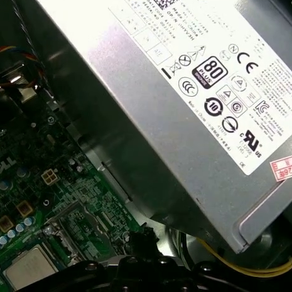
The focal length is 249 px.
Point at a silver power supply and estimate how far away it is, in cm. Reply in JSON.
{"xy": [191, 97], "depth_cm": 8.5}
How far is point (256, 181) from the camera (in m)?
0.082
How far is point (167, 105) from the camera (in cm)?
8.4
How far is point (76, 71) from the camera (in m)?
0.102
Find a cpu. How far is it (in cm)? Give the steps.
Pixel: (31, 267)
Edges: (7, 279), (49, 256)
Size in pixels = sqrt((49 - 7)**2 + (279 - 256)**2) = 48 px
Actual size ~ 3.4 cm
Distance from the camera = focal length * actual size / size in pixels = 249 * 3.4 / 48 = 17.6 cm
